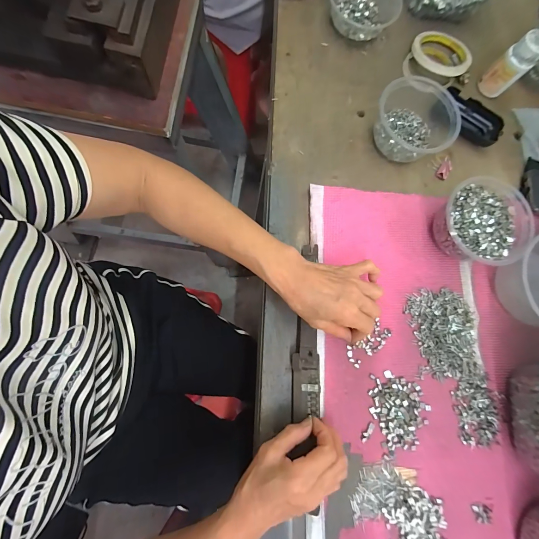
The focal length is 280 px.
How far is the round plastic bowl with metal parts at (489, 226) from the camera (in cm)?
39.0
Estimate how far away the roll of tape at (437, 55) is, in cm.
46.9
